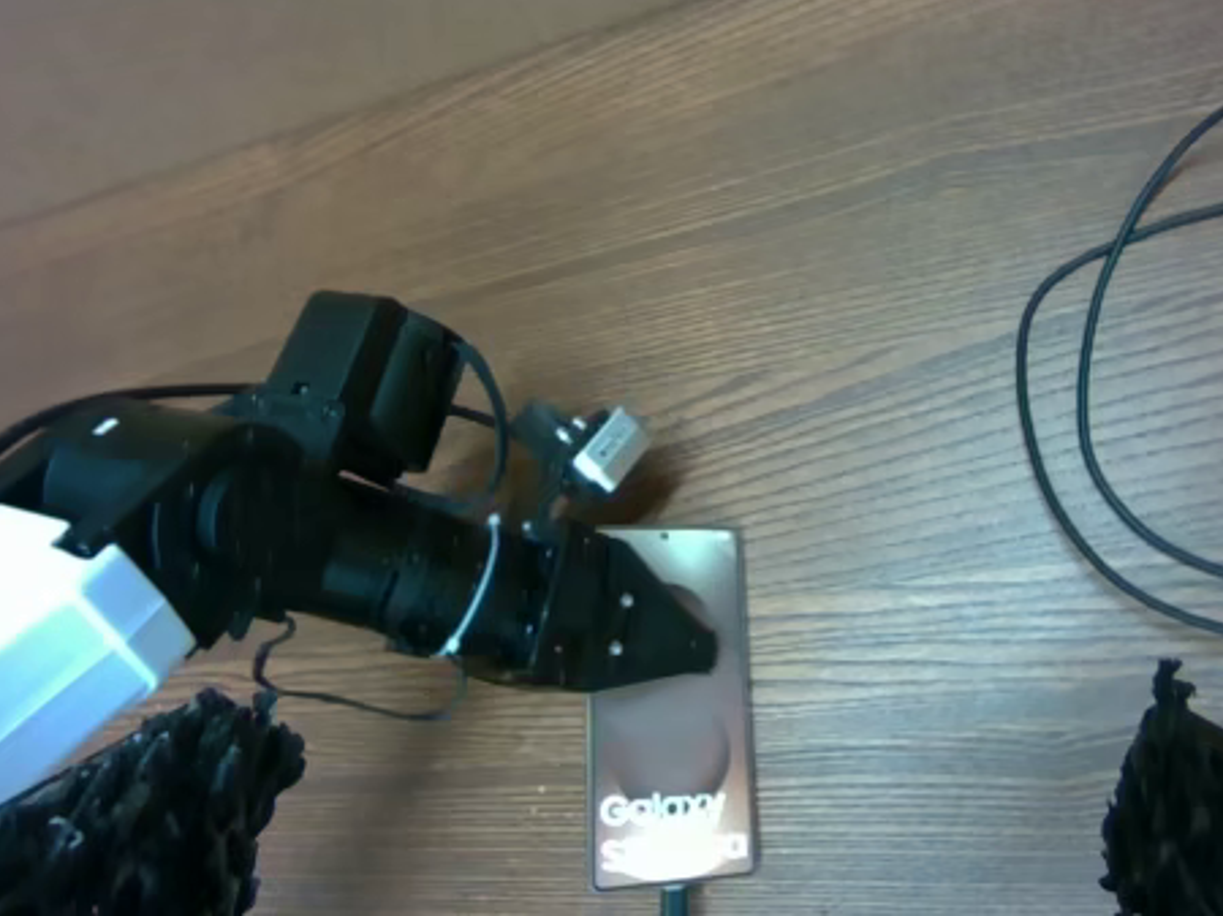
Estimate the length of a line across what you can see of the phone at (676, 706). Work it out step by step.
True span ≈ 8.5 cm
Edges: (589, 710), (749, 703)
Span in pixels = √((749 − 589)² + (710 − 703)²) = 160 px
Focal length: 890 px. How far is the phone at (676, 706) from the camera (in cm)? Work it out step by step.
Depth = focal length × true span ÷ span in pixels = 890 × 8.5 ÷ 160 = 47.3 cm
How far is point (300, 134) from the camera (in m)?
0.646
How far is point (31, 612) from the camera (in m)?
0.228
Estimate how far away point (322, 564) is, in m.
0.314
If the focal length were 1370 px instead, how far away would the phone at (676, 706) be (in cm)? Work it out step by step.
Depth = focal length × true span ÷ span in pixels = 1370 × 8.5 ÷ 160 = 72.8 cm
